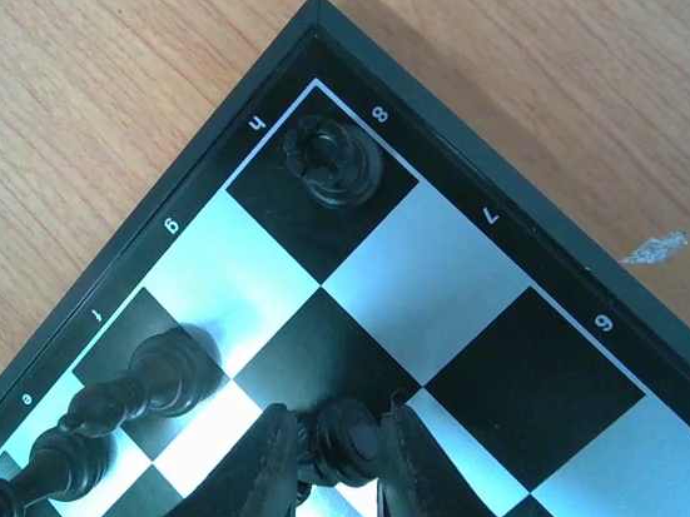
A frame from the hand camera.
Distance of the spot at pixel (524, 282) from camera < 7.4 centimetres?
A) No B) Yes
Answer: A) No
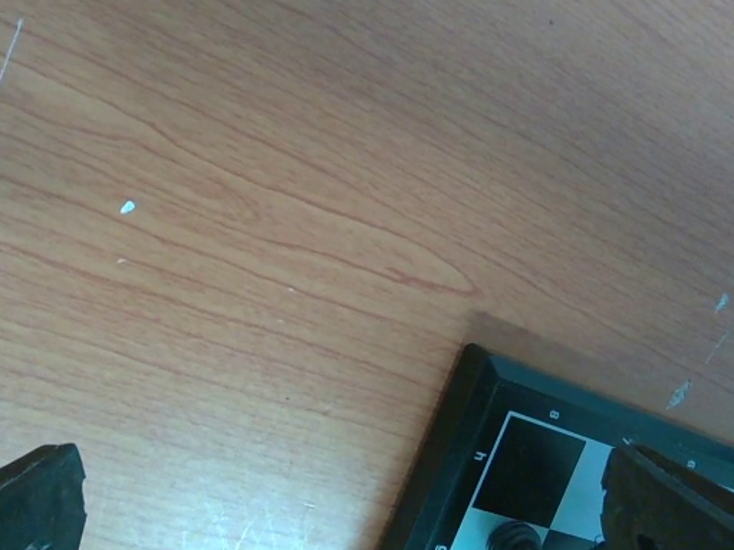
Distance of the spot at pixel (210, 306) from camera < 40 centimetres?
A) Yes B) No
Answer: A) Yes
